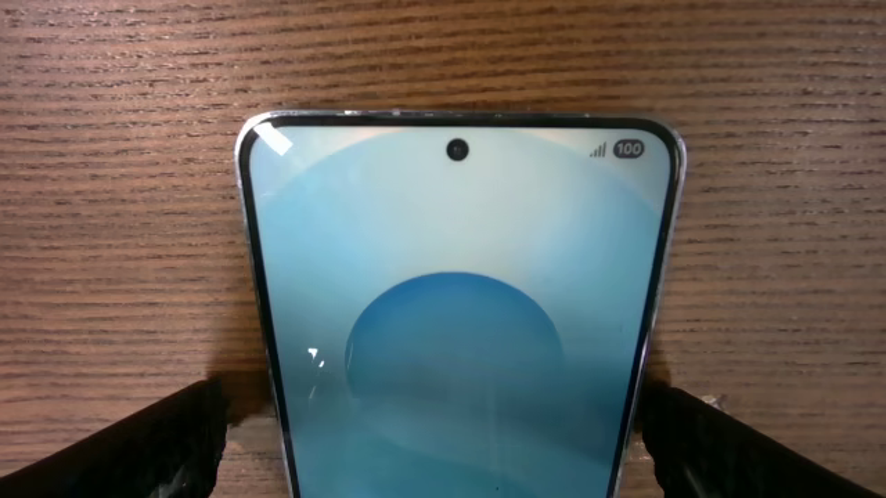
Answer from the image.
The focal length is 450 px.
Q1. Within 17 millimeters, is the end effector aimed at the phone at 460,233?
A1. no

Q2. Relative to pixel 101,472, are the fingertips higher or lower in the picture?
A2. higher

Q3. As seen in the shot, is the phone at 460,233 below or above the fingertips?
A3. above

